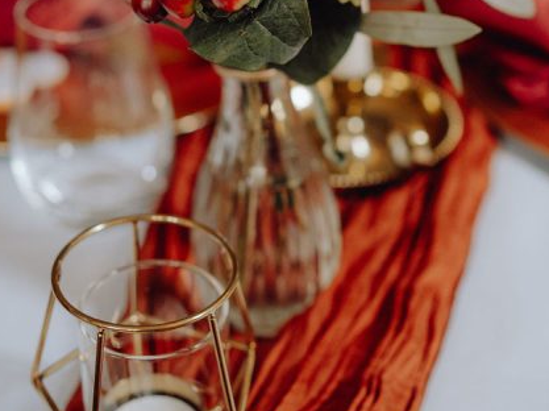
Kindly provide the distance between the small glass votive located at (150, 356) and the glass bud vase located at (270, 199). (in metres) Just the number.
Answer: 0.106
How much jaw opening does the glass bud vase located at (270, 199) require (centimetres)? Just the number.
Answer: 5.8
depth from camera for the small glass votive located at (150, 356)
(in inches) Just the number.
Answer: 28.0
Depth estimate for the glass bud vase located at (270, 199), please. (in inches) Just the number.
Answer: 31.3
